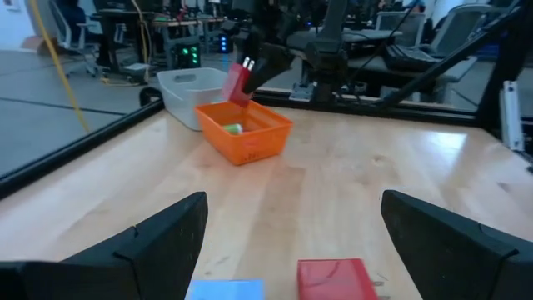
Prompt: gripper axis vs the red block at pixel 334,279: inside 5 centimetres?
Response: nope

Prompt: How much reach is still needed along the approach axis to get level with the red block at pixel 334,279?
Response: Depth-wise, along the approach, the red block at pixel 334,279 lies in front of the fingers by 6.7 centimetres.

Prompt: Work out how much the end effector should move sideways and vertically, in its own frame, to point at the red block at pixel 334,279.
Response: In the gripper's own frame, pointing the fingers straight at the red block at pixel 334,279 calls for a shift of 4.1 centimetres right and 11.0 centimetres down.

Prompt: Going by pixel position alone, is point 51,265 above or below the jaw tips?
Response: Point 51,265 appears below the jaw tips in the frame.

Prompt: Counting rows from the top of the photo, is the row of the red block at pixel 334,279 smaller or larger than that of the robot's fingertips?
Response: The row number is larger for the red block at pixel 334,279.

